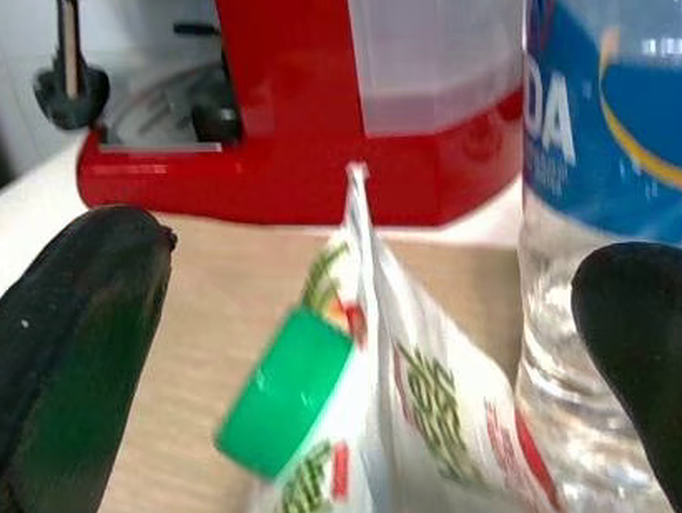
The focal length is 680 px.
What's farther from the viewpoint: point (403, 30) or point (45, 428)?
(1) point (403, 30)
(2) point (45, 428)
1
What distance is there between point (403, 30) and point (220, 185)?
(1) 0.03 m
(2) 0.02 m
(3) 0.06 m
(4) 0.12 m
4
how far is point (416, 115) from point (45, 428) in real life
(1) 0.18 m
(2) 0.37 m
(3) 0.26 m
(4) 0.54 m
3
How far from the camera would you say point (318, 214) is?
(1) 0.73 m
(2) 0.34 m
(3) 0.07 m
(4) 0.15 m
2
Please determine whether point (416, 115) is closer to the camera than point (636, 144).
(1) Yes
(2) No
2
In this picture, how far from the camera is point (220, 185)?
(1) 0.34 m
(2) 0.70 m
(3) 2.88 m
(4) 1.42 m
1
